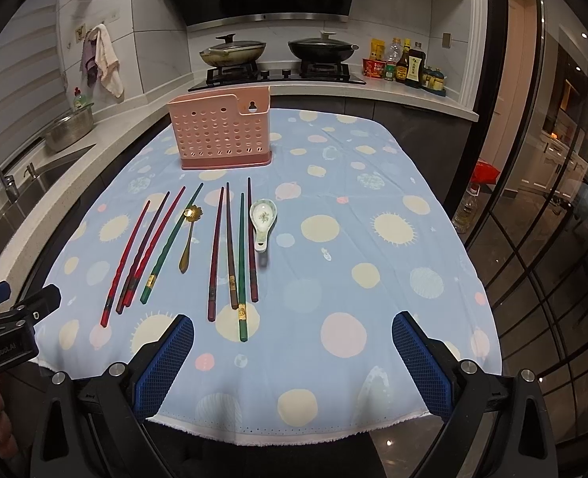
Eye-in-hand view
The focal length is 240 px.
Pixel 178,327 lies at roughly 93 mm from the camera.
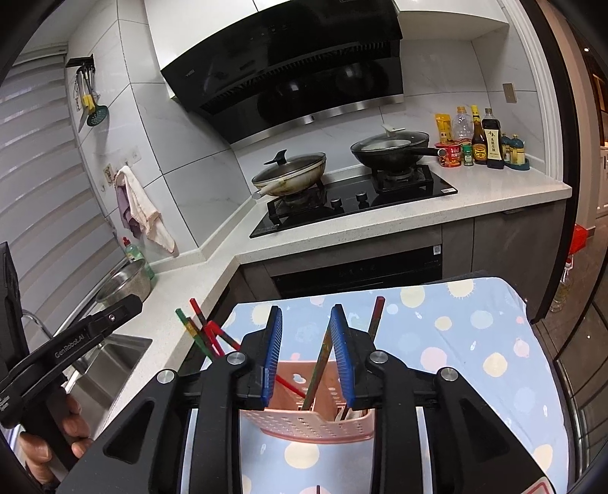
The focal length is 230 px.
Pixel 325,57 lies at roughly 650 mm from the camera.
